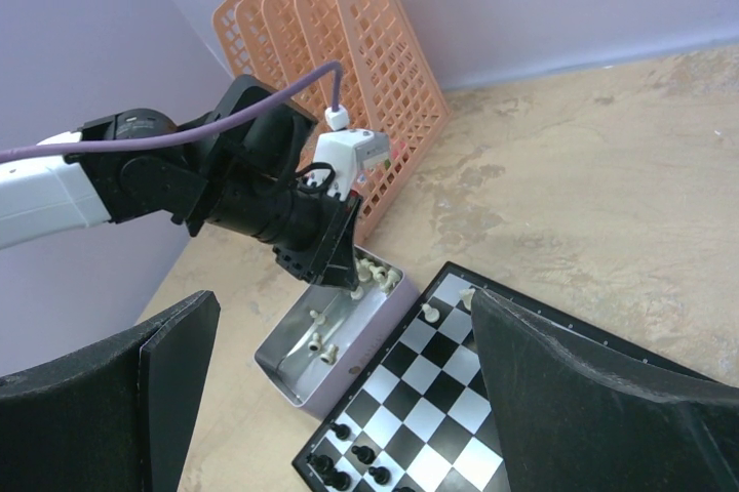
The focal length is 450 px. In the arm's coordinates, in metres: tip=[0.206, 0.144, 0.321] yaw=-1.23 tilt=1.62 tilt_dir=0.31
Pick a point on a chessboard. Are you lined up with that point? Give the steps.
Chessboard: pixel (404, 438)
Going straight down, the gripper lands: below the image
Offset right in the image ≈ -0.110 m
Offset up in the image ≈ 0.063 m
Image right, in the arm's axes = (cos(yaw), sin(yaw)) = (cos(-1.23), sin(-1.23)) = (0.334, -0.942)
Image up, in the arm's axes = (-sin(yaw), cos(yaw)) = (0.942, 0.334)
Move = offset right × image right + offset up × image up = -0.110 × (0.334, -0.942) + 0.063 × (0.942, 0.334) = (0.023, 0.125) m
Target = tip + move = (0.206, 0.144) + (0.023, 0.125) = (0.229, 0.269) m
Length of the move = √(0.023² + 0.125²) = 0.127 m
Lined up (within 0.02 m)? 0.127 ≥ 0.02, so no
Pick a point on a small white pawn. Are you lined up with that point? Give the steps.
Small white pawn: pixel (431, 315)
Going straight down, the gripper lands: below the image
Offset right in the image ≈ -0.065 m
Offset up in the image ≈ 0.185 m
Image right, in the arm's axes = (cos(yaw), sin(yaw)) = (cos(-1.23), sin(-1.23)) = (0.334, -0.942)
Image up, in the arm's axes = (-sin(yaw), cos(yaw)) = (0.942, 0.334)
Move = offset right × image right + offset up × image up = -0.065 × (0.334, -0.942) + 0.185 × (0.942, 0.334) = (0.153, 0.123) m
Target = tip + move = (0.206, 0.144) + (0.153, 0.123) = (0.359, 0.267) m
Length of the move = √(0.153² + 0.123²) = 0.196 m
Lined up (within 0.02 m)? 0.196 ≥ 0.02, so no
